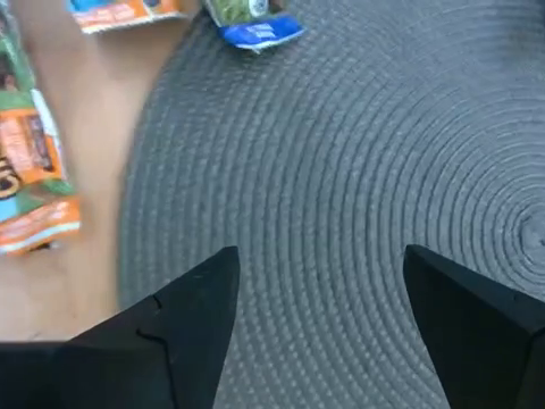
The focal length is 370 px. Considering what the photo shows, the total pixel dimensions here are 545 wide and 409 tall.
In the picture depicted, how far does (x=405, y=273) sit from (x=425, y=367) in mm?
74

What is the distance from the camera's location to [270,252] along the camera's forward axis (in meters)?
0.154

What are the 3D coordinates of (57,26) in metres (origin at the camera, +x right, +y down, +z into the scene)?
(-0.090, -0.075, 0.160)

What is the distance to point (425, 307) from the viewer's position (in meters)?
0.091

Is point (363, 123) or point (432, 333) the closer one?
point (432, 333)

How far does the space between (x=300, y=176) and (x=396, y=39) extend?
0.269 feet

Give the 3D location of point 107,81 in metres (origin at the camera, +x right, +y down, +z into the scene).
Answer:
(-0.069, -0.052, 0.158)

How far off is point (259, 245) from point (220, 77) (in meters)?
0.074

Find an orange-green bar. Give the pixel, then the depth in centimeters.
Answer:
[9, 159], 13.5 centimeters

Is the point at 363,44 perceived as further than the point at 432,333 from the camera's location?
Yes

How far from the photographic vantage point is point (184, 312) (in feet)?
0.226

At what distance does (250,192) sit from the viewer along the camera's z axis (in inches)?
6.13

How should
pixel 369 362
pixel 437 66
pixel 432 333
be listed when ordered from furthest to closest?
pixel 437 66, pixel 369 362, pixel 432 333

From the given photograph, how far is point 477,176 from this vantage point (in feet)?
0.541

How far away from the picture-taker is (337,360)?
0.150 m

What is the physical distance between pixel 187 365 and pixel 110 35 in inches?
5.77

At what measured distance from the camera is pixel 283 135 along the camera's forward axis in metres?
0.160

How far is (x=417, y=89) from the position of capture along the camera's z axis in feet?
0.552
